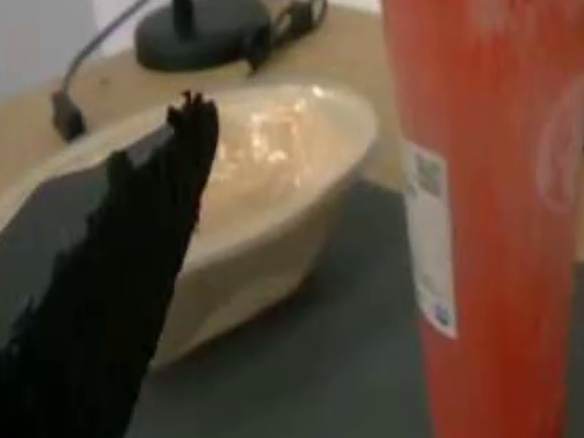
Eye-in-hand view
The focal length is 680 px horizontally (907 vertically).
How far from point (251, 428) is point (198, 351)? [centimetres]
5.7 centimetres
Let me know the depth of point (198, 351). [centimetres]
37.4 centimetres
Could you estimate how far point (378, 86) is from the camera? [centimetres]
62.9 centimetres
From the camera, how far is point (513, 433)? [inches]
9.8 inches
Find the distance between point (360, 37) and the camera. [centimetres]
74.6 centimetres
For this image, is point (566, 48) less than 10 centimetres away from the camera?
No
